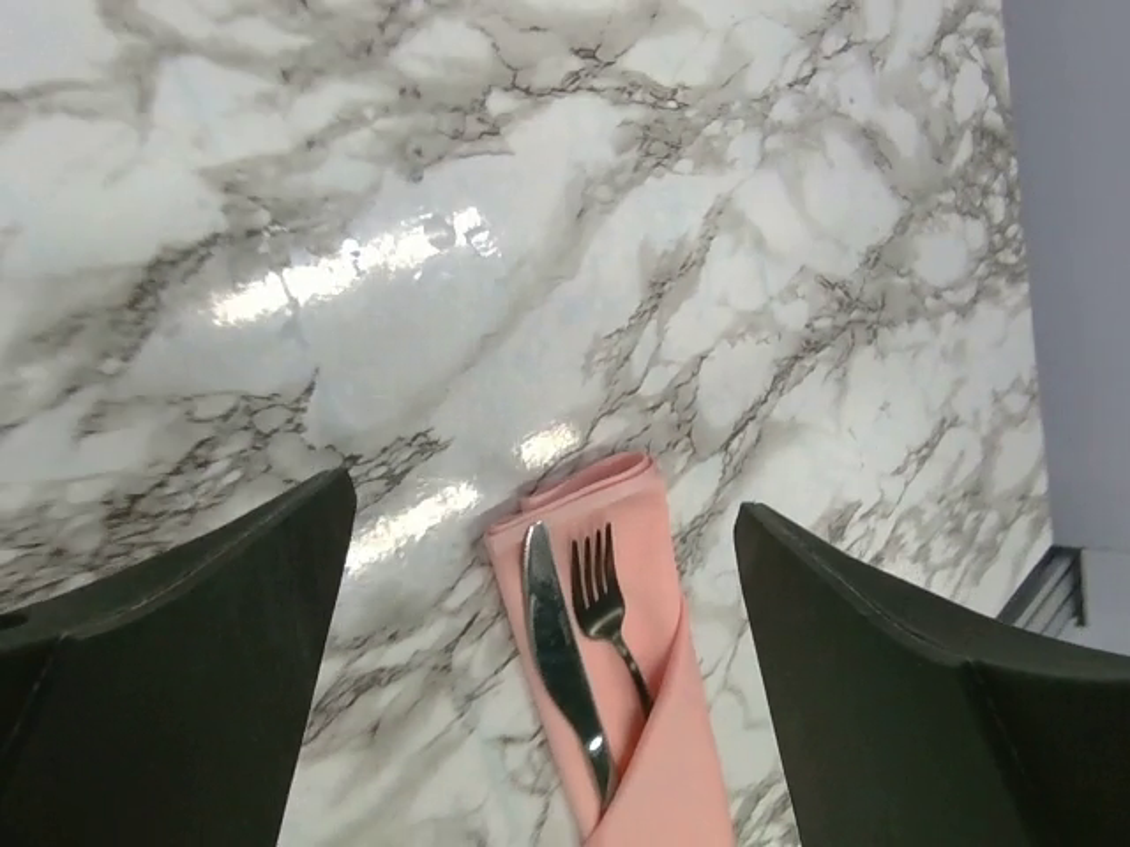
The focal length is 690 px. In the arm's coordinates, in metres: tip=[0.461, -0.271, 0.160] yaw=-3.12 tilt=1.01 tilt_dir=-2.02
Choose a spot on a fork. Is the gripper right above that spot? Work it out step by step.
Fork: at (597, 599)
Going straight down, the gripper lands at: (351, 479)
Gap right in the picture ≈ 0.106 m
Gap up in the picture ≈ -0.059 m
Picture right, in the arm's axes = (cos(yaw), sin(yaw)) = (cos(-3.12), sin(-3.12)) = (-1.000, -0.022)
Picture up, in the arm's axes = (-sin(yaw), cos(yaw)) = (0.022, -1.000)
Move = gap right × picture right + gap up × picture up = 0.106 × (-1.000, -0.022) + (-0.059) × (0.022, -1.000) = (-0.107, 0.057) m
Target = tip + move = (0.461, -0.271) + (-0.107, 0.057) = (0.354, -0.214) m
Distance to move = √((-0.107)² + 0.057²) = 0.121 m
Lined up (within 0.02 m)? 0.121 ≥ 0.02, so no
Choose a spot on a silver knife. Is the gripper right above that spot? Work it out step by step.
Silver knife: at (555, 648)
Going straight down, the gripper lands at: (351, 479)
Gap right in the picture ≈ 0.083 m
Gap up in the picture ≈ -0.077 m
Picture right, in the arm's axes = (cos(yaw), sin(yaw)) = (cos(-3.12), sin(-3.12)) = (-1.000, -0.022)
Picture up, in the arm's axes = (-sin(yaw), cos(yaw)) = (0.022, -1.000)
Move = gap right × picture right + gap up × picture up = 0.083 × (-1.000, -0.022) + (-0.077) × (0.022, -1.000) = (-0.085, 0.075) m
Target = tip + move = (0.461, -0.271) + (-0.085, 0.075) = (0.376, -0.196) m
Distance to move = √((-0.085)² + 0.075²) = 0.113 m
Lined up (within 0.02 m)? 0.113 ≥ 0.02, so no
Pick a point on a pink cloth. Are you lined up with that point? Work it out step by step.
Pink cloth: at (668, 802)
Going straight down, the gripper lands at: (351, 479)
Gap right in the picture ≈ 0.151 m
Gap up in the picture ≈ -0.168 m
Picture right, in the arm's axes = (cos(yaw), sin(yaw)) = (cos(-3.12), sin(-3.12)) = (-1.000, -0.022)
Picture up, in the arm's axes = (-sin(yaw), cos(yaw)) = (0.022, -1.000)
Move = gap right × picture right + gap up × picture up = 0.151 × (-1.000, -0.022) + (-0.168) × (0.022, -1.000) = (-0.155, 0.165) m
Target = tip + move = (0.461, -0.271) + (-0.155, 0.165) = (0.306, -0.106) m
Distance to move = √((-0.155)² + 0.165²) = 0.226 m
Lined up (within 0.02 m)? 0.226 ≥ 0.02, so no
